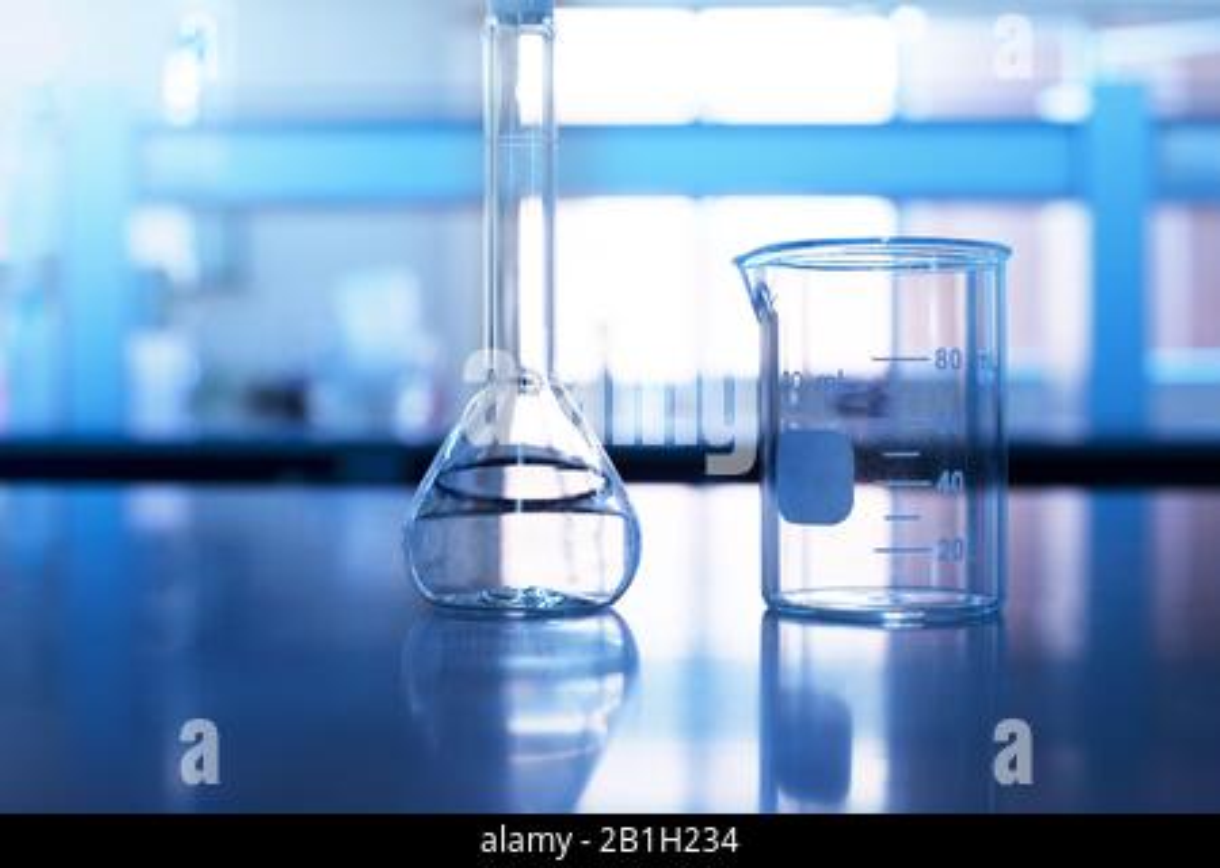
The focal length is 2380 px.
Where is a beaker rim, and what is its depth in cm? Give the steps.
Location: (879, 253)
Edges: (736, 259), (1009, 253)
Size in the image = √((1009 - 736)² + (259 - 253)²) = 273 px
True size ≈ 5.3 cm
Distance = focal length × true size / size in the image = 2380 × 5.3 / 273 = 46.2 cm
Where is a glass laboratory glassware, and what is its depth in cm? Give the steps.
Location: (882, 427)
Edges: (874, 240), (890, 622)
Size in the image = √((890 - 874)² + (622 - 240)²) = 382 px
True size ≈ 7.5 cm
Distance = focal length × true size / size in the image = 2380 × 7.5 / 382 = 46.7 cm
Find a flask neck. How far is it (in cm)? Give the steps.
Location: (519, 191)
Edges: (519, 17), (521, 370)
Size in the image = √((521 - 519)² + (370 - 17)²) = 353 px
True size ≈ 6.7 cm
Distance = focal length × true size / size in the image = 2380 × 6.7 / 353 = 45.2 cm
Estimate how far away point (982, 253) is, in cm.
46.1
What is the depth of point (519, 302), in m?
0.46
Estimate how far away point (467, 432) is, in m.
0.47
